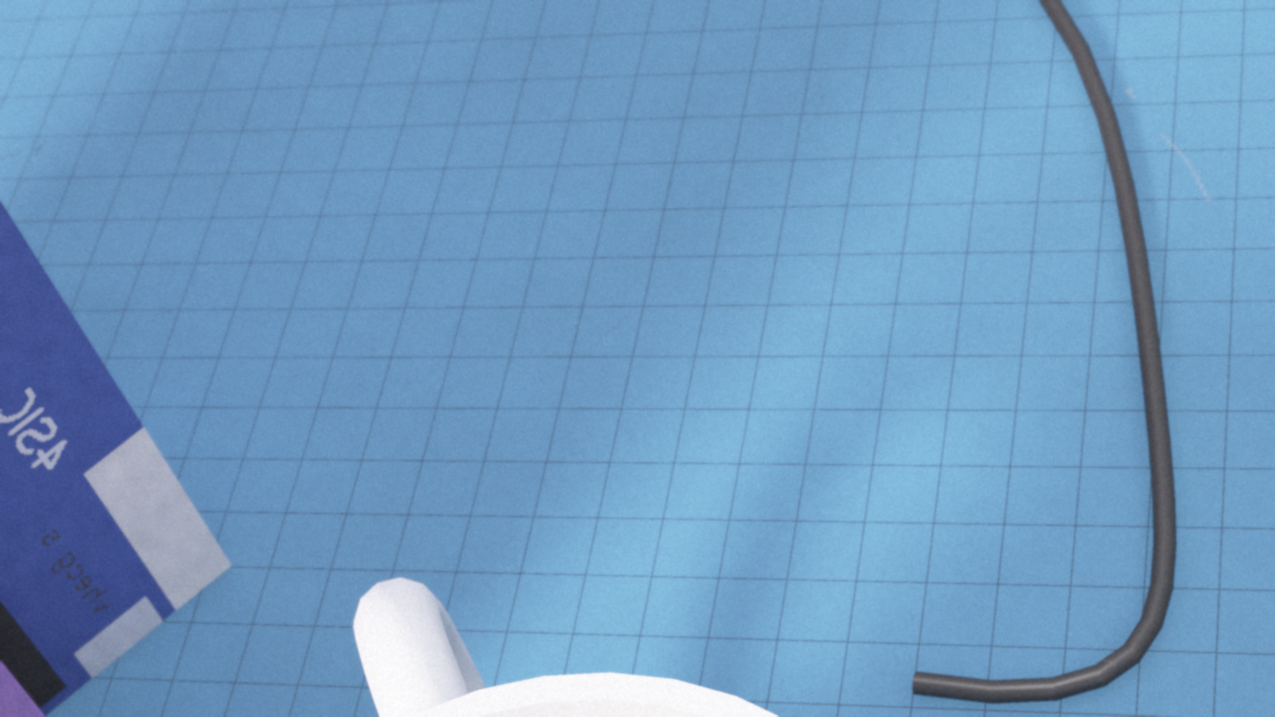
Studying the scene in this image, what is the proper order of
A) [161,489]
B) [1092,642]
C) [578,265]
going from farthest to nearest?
[578,265]
[161,489]
[1092,642]

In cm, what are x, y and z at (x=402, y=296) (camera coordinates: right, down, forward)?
(-3.7, -1.0, 40.3)

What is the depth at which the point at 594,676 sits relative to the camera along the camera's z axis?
25.9 cm

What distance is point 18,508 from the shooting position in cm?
34.3

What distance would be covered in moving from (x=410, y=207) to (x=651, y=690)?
173mm

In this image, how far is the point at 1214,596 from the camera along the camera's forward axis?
0.34 m

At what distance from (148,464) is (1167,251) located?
0.15 meters

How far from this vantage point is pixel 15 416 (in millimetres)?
334

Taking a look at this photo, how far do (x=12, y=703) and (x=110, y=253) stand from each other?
0.14m

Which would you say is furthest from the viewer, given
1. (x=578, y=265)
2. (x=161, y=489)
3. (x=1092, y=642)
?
(x=578, y=265)

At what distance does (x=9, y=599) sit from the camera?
35.1cm

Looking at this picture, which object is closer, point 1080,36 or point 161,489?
point 161,489

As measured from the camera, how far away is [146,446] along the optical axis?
13.88 inches

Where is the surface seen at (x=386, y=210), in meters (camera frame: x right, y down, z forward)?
(-0.041, -0.024, 0.416)

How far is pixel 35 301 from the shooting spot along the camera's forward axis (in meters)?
0.33

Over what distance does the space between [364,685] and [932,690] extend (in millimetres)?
80

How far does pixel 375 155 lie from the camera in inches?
16.70

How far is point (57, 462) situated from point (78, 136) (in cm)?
11.5

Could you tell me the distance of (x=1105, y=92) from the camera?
392mm

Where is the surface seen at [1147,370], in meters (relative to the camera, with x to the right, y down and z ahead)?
(0.071, 0.002, 0.358)

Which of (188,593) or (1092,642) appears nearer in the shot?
(1092,642)

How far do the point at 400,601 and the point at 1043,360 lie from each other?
0.12 metres

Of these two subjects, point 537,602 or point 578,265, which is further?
point 578,265
